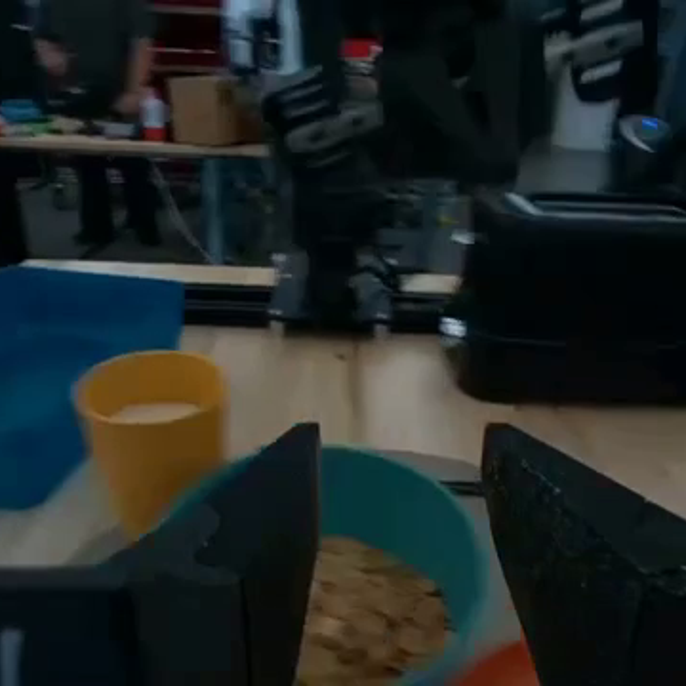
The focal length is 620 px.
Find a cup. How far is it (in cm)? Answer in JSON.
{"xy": [151, 393], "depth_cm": 36.1}
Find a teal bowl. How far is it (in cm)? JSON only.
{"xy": [387, 507], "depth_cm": 33.1}
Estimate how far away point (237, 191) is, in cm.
326.2
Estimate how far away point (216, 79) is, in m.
2.467
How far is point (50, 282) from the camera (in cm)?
61.7
